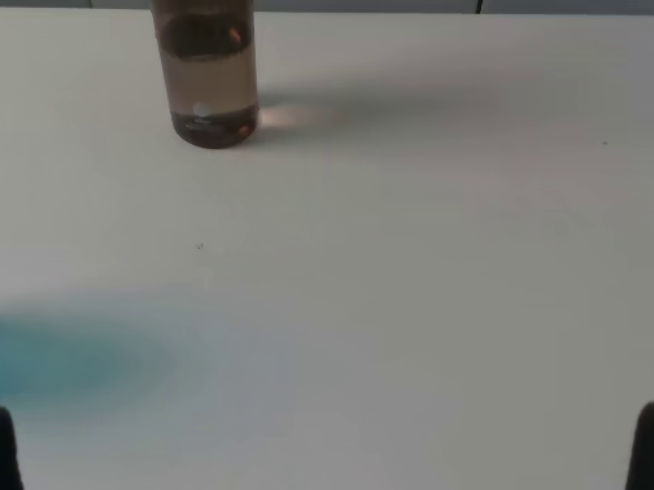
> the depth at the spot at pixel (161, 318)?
Approx. 43.4cm
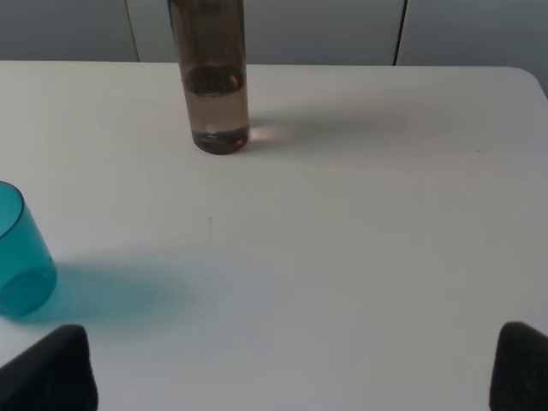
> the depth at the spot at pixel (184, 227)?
Approx. 46.5cm
